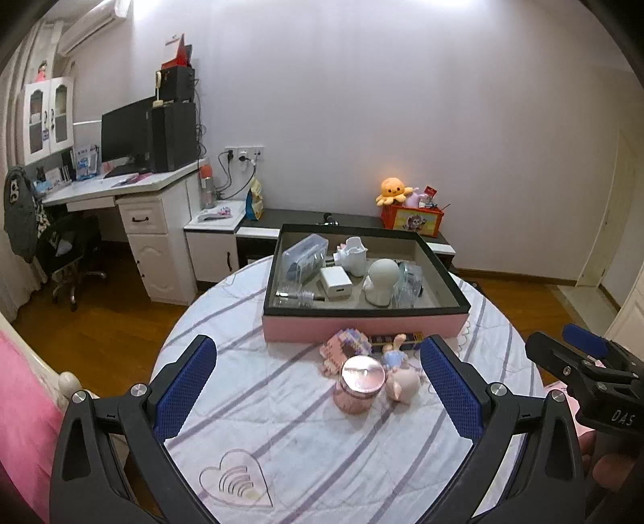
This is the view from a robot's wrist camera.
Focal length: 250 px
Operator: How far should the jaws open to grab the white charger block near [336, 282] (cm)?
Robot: Around 4.5 centimeters.
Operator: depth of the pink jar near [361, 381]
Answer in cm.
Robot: Around 21.6 centimeters.
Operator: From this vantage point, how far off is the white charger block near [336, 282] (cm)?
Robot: Around 37.9 centimeters.
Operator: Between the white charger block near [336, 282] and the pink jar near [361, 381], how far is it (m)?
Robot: Around 0.183 meters.
